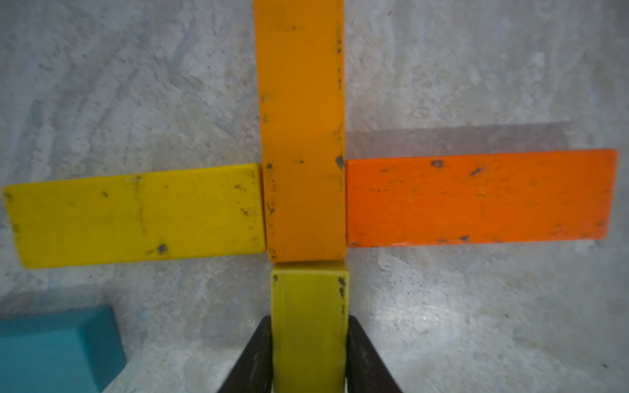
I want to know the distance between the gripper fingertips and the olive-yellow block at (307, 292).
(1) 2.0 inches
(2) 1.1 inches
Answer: (2)
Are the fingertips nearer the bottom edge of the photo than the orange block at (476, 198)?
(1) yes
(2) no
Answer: (1)
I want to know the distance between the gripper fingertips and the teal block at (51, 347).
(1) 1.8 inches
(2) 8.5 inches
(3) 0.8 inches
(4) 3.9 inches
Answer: (4)
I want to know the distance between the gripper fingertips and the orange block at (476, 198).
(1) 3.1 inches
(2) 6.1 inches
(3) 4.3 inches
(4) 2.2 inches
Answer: (1)
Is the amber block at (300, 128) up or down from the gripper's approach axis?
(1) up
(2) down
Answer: (1)
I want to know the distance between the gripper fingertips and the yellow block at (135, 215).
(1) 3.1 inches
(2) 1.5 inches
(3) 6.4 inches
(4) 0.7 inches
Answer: (1)
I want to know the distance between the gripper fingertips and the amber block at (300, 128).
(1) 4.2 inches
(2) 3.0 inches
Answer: (2)
